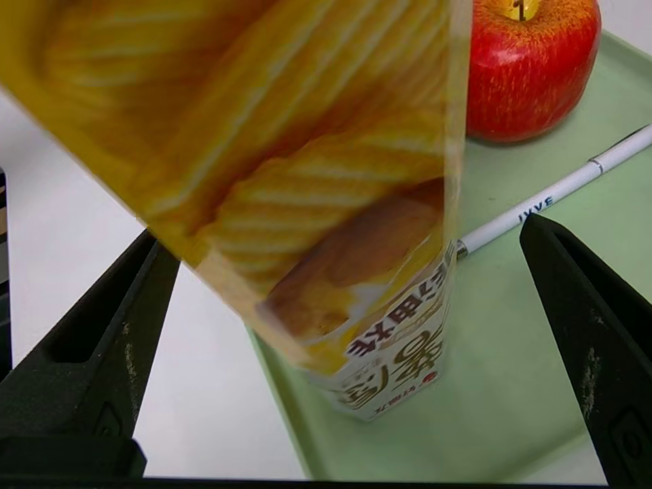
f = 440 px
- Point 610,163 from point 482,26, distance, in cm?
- 10.3 centimeters.
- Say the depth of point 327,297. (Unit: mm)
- 93 millimeters.
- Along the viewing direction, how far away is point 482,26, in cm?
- 22.0 centimeters.
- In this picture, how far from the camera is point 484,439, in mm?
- 189 millimeters.
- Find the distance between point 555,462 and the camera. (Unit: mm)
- 181 millimeters.
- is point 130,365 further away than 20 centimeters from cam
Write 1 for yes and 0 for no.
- 0
